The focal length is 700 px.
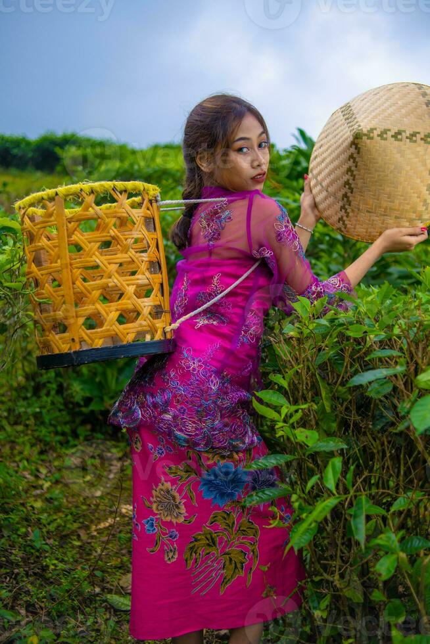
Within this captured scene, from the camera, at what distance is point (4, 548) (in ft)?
9.70

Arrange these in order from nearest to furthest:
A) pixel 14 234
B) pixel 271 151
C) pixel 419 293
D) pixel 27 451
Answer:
1. pixel 419 293
2. pixel 14 234
3. pixel 27 451
4. pixel 271 151

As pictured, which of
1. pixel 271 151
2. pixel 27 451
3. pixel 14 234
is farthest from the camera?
pixel 271 151

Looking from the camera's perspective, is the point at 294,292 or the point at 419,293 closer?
the point at 419,293

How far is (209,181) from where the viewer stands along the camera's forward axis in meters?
2.16

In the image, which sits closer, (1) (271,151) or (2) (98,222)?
(2) (98,222)

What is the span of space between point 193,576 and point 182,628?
0.16 metres

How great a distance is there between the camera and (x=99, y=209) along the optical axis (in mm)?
1840

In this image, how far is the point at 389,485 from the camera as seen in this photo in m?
1.64

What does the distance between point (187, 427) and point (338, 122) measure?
102 cm

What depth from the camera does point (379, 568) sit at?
1365mm

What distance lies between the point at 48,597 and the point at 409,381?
1.88 meters

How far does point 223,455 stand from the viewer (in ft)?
6.57

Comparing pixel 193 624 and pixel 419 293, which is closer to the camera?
pixel 419 293

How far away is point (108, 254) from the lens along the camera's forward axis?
6.08 feet

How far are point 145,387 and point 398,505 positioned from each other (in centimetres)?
87

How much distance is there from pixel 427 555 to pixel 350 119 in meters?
1.22

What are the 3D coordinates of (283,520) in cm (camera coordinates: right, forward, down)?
(20, 203, 57)

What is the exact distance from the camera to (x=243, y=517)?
6.62 ft

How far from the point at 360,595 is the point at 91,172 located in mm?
6776

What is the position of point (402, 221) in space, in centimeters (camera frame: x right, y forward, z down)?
(55, 208, -30)

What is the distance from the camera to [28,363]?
173 inches

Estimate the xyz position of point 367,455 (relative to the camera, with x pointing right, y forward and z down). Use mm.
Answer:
(365, 1688, 319)
